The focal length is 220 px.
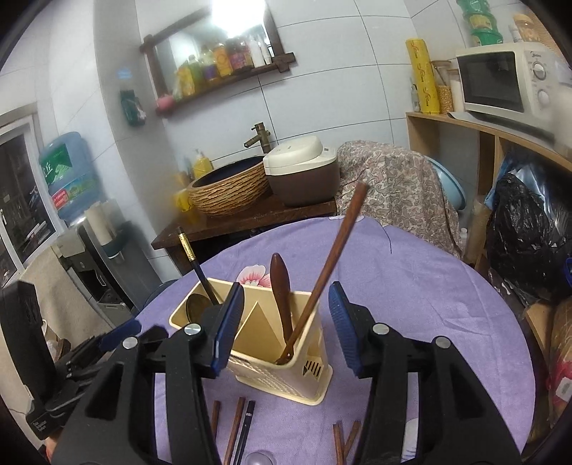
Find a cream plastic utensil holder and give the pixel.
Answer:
(286,368)

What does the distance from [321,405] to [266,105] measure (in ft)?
3.69

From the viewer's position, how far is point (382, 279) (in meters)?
0.35

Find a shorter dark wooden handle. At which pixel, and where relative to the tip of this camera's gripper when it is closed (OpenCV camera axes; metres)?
(281, 286), offset (-0.005, 0.008, 0.045)

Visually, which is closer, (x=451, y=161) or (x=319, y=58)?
(x=319, y=58)

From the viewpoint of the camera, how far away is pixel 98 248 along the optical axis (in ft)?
2.22

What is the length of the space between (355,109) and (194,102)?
831 millimetres

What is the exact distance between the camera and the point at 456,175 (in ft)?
2.79

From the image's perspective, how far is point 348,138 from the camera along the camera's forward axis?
1.01m

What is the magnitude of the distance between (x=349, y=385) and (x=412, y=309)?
0.15 metres

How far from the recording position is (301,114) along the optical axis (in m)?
0.96

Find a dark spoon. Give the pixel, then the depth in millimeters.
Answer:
(197, 308), 219 millimeters

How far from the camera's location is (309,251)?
1.540ft

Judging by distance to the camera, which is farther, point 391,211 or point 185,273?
point 185,273

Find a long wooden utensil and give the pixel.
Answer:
(329, 272)

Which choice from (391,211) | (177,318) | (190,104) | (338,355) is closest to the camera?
(177,318)

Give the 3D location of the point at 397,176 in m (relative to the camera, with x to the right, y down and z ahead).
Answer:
(0.354, -0.174, 0.620)

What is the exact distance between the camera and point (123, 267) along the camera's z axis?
81.0cm

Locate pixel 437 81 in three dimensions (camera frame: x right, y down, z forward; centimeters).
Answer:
(67.0, -66.2, 62.5)

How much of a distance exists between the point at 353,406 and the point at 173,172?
125.8 cm

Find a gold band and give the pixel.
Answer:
(186, 245)

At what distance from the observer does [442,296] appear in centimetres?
27.1
